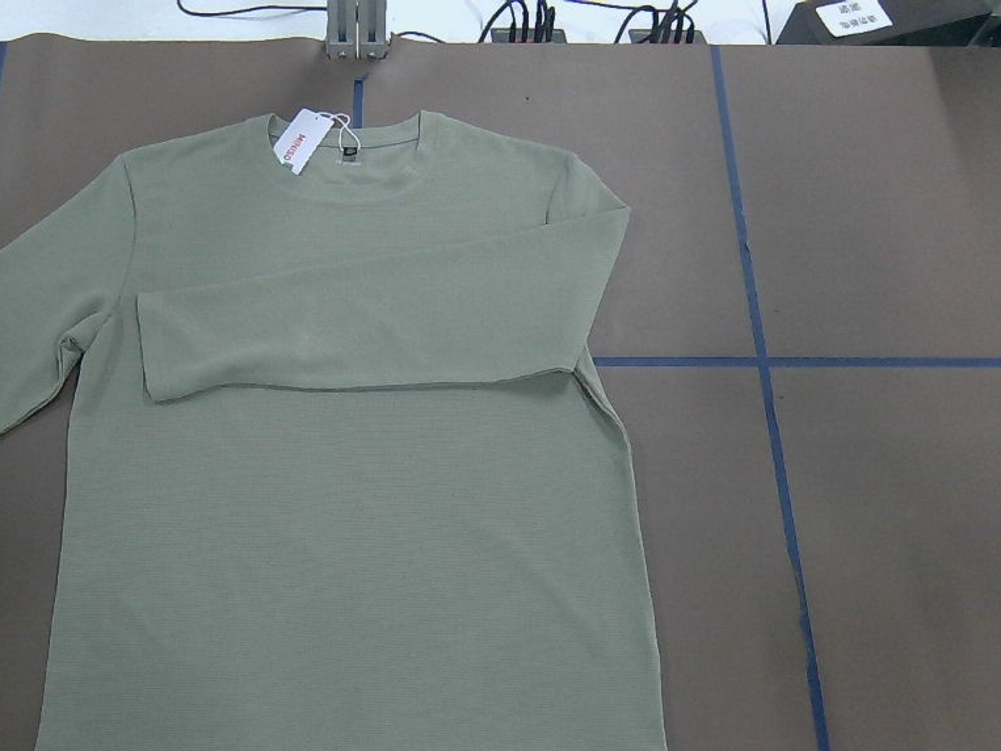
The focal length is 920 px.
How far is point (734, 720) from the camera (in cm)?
78.6
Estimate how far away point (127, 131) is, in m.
0.988
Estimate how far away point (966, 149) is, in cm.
99.5
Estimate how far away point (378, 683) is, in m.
0.787
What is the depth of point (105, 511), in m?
0.840
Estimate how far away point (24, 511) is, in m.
0.838
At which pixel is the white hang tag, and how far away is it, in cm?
(305, 134), 98.4 cm
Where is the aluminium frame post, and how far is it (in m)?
(357, 29), 0.990 m
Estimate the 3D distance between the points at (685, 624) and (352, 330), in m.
0.415
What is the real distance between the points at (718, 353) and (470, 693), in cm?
41.6
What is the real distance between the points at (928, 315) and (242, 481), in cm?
70.7
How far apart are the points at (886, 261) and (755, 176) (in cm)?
16.0
